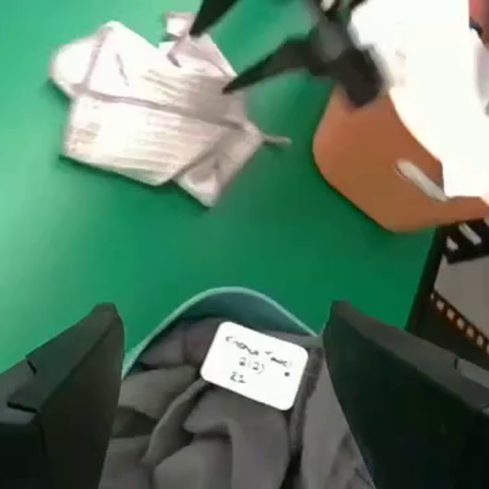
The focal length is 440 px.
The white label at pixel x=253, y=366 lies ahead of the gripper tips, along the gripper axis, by 11 cm.
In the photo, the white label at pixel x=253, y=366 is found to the right of the gripper.
